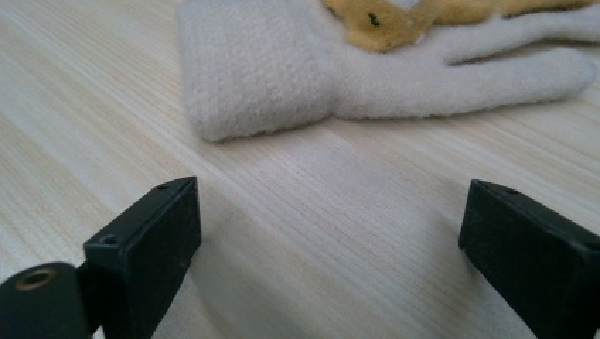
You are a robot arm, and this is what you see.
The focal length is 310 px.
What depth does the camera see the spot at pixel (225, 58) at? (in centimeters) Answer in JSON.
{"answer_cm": 11.5}
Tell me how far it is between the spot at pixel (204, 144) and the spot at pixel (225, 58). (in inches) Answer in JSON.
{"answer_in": 1.3}
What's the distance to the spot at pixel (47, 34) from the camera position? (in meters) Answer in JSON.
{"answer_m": 0.151}
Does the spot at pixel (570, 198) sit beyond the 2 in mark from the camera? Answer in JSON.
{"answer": true}
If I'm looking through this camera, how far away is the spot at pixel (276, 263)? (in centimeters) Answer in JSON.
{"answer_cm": 9.8}
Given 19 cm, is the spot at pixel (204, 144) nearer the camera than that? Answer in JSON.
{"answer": true}
